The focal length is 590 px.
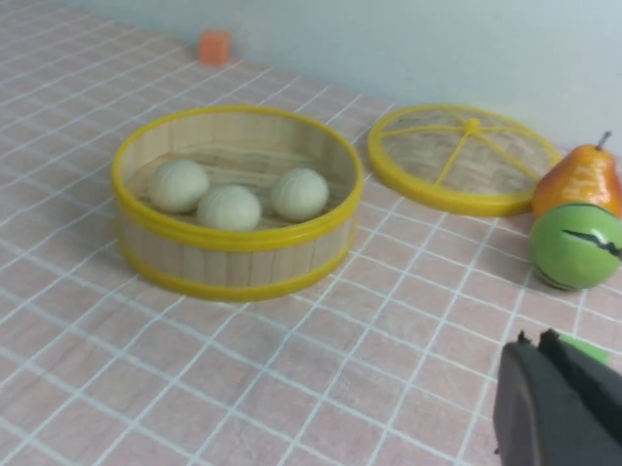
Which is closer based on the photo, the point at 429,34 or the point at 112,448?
the point at 112,448

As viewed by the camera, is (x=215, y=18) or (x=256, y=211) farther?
(x=215, y=18)

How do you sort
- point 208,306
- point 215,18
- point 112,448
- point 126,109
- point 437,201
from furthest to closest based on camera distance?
point 215,18 > point 126,109 > point 437,201 > point 208,306 > point 112,448

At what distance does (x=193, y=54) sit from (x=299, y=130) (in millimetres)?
346

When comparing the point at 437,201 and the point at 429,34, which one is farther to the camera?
the point at 429,34

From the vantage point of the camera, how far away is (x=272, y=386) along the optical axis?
40.2 cm

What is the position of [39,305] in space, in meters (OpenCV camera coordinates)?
(-0.205, 0.055, 0.437)

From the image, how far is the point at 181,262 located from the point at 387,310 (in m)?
0.17

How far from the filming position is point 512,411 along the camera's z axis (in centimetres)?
10.4

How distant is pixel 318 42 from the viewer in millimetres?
789

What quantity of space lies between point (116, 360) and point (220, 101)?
413 mm

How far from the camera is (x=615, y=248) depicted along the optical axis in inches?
18.41

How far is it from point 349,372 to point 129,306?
174mm

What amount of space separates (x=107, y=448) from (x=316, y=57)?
596 millimetres

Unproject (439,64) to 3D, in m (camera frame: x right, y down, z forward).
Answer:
(0.159, -0.209, 0.736)

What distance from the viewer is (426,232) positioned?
0.56 metres

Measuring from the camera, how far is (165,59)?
32.23 inches

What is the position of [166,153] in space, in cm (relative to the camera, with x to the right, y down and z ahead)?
(-14.2, -7.8, 57.2)

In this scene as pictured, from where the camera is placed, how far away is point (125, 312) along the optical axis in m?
0.44

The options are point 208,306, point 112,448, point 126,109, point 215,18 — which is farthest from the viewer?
point 215,18

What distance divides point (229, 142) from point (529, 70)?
36.3cm

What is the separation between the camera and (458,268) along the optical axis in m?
0.52

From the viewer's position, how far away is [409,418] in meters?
0.39
